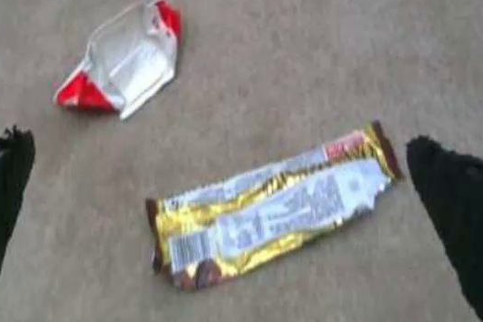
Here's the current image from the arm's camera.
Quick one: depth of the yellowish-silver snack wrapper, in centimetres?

35.7

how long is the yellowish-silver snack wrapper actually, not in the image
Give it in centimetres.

20.1

